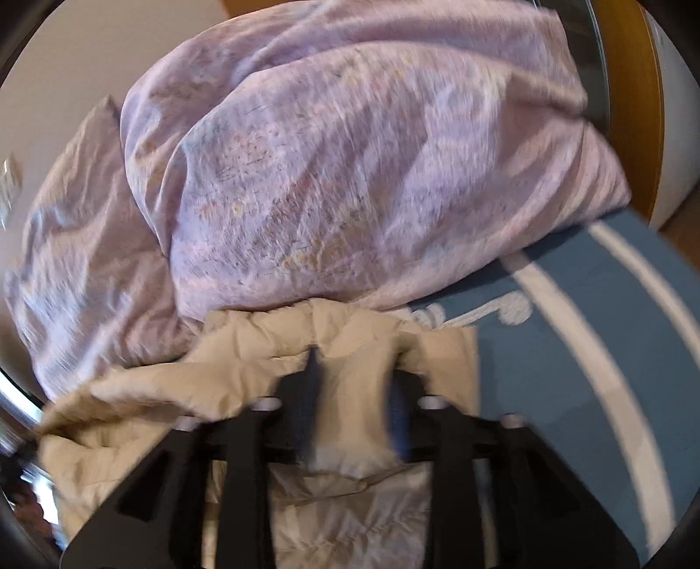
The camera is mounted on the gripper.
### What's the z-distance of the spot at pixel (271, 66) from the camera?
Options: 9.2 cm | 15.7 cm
15.7 cm

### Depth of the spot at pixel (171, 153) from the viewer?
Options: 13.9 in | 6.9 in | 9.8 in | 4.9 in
6.9 in

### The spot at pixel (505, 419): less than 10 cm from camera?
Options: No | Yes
Yes

